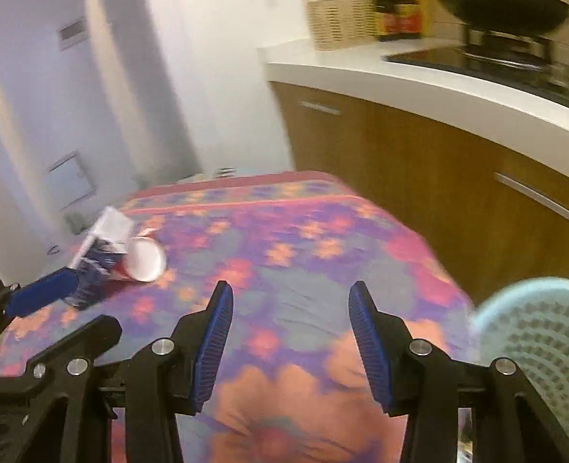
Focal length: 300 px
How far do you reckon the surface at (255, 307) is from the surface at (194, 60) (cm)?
61.8 cm.
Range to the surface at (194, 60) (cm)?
60.8 cm.
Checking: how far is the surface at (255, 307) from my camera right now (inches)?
10.2 in.
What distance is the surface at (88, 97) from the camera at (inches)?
61.2 in.
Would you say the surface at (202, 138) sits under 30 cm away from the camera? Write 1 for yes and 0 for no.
0
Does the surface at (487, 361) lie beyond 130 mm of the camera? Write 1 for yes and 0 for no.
1
